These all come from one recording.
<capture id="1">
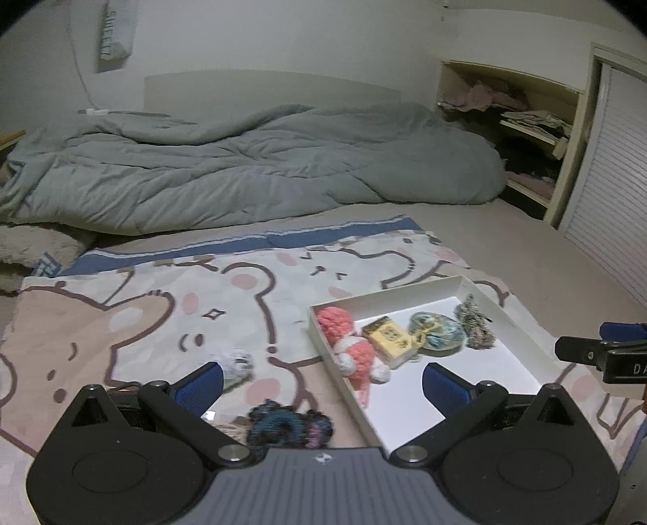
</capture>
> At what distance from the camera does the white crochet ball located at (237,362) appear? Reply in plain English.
0.352m or so.
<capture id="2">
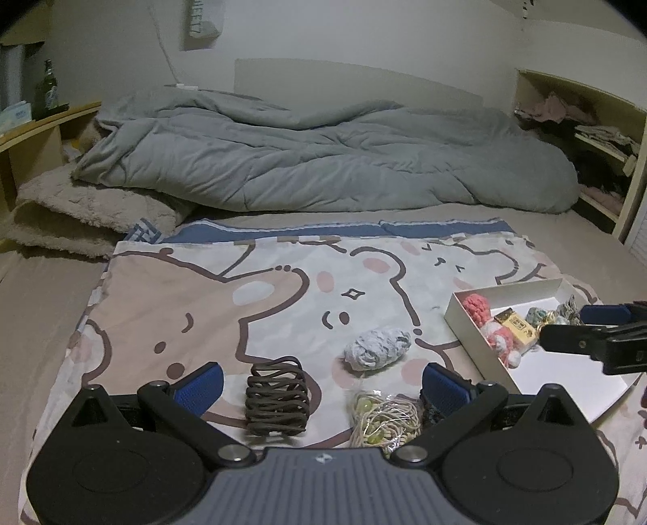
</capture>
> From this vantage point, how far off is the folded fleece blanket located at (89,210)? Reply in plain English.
I'd estimate 0.458m.
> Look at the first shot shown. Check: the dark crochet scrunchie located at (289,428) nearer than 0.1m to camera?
no
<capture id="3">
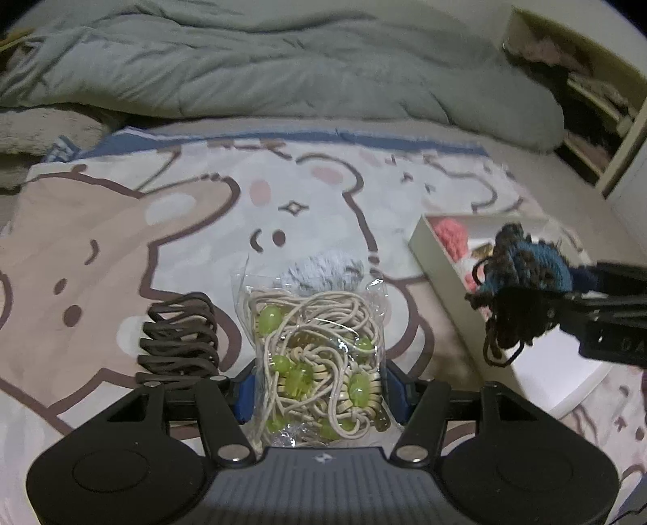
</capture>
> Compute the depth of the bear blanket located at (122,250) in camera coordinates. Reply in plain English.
0.276m, roughly.
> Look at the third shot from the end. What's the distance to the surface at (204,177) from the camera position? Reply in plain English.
0.694m from the camera.
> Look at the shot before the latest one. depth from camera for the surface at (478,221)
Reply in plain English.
That's 0.751m.
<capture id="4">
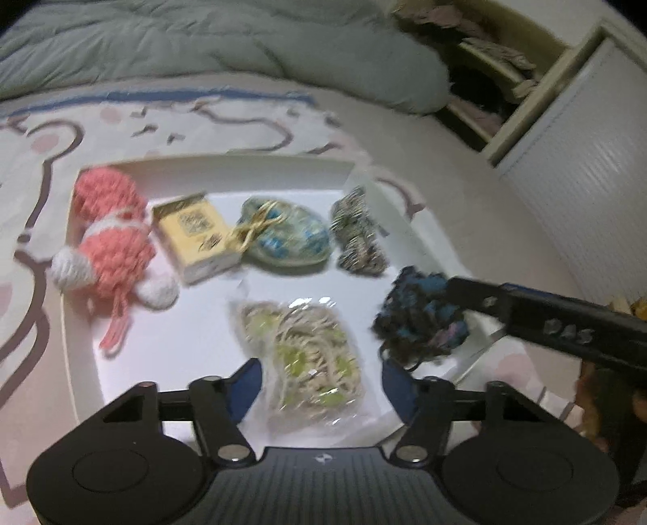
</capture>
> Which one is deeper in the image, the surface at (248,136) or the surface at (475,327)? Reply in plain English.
The farther one is the surface at (248,136).
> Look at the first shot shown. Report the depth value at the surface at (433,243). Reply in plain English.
Close to 0.693m.
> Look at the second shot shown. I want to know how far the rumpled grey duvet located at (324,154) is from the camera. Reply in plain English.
Around 0.764m.
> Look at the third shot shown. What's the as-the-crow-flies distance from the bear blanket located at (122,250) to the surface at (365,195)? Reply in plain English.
Estimated: 0.319m.
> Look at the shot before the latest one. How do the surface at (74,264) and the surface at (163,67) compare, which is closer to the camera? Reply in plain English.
Going with the surface at (74,264).
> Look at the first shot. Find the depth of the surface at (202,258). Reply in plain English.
Somewhere near 0.540m.
